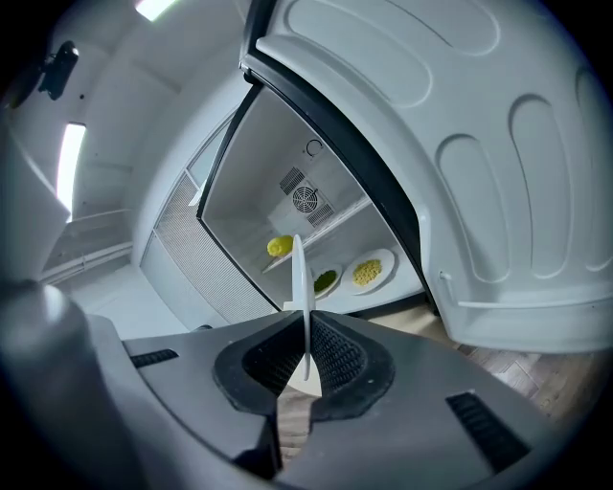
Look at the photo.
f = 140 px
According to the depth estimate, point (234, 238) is 406 mm from the camera.
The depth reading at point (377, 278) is 292 mm.
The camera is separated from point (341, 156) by 125 mm.
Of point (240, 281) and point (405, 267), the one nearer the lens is point (405, 267).
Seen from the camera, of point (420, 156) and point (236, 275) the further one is point (236, 275).
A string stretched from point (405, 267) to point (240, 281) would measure 1713 mm.
